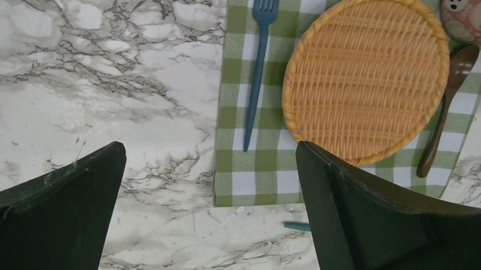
Suppose an object were set at the exact midpoint of the patterned cup near (476,0) and the fork near (266,2). Would it show up right of the patterned cup near (476,0) in the image? Answer: no
The gripper is over the patterned cup near (476,0) and must go to the fork near (266,2). Which way across the image should it move, right or left? Answer: left
